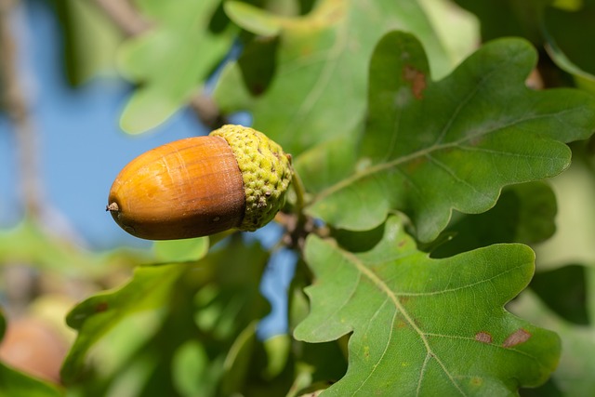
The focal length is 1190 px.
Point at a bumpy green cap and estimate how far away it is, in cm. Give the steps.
Pixel: (258, 173)
Endpoints: (245, 126), (271, 219)
Apparent size = √((271 − 245)² + (219 − 126)²) = 97 px
Physical size ≈ 1.5 cm
Depth = focal length × physical size ÷ apparent size = 1190 × 1.5 ÷ 97 = 18.4 cm
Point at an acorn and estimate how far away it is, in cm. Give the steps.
Pixel: (203, 186)
Endpoints: (106, 208), (290, 165)
Apparent size = √((290 − 106)² + (208 − 165)²) = 189 px
Physical size ≈ 2.8 cm
Depth = focal length × physical size ÷ apparent size = 1190 × 2.8 ÷ 189 = 17.6 cm
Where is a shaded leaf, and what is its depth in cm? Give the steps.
Pixel: (167, 323)
Endpoints: (63, 377), (266, 261)
Apparent size = √((266 − 63)² + (377 − 261)²) = 234 px
Physical size ≈ 4.8 cm
Depth = focal length × physical size ÷ apparent size = 1190 × 4.8 ÷ 234 = 24.4 cm
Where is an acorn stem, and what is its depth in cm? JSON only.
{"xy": [298, 191], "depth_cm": 20.0}
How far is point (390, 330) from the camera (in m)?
0.179
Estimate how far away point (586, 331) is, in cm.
22.8
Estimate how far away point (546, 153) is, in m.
0.181
